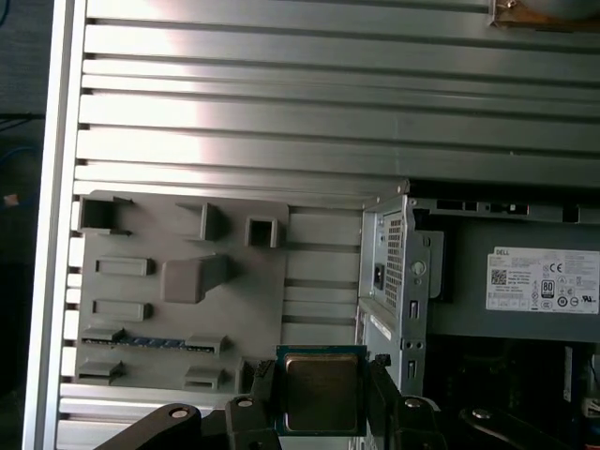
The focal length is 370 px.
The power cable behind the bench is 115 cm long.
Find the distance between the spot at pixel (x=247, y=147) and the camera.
approx. 16.2 inches

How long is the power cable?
The power cable is 115 cm long.

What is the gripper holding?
The gripper is holding a square computer processor chip by its edges.

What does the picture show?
A gripper holds a processor chip above a ridged metal surface, with a grey fixture holding parts on the left and an open Dell computer case on the right.

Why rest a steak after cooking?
Resting lets the juices settle back into the meat so that fewer run out when it's cut.

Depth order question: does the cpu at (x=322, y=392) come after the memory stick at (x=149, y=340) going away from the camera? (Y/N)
N

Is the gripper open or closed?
Partly closed, around an object

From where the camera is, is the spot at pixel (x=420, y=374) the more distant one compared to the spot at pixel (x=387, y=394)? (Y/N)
Y

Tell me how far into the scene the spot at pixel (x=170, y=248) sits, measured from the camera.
approx. 15.8 inches

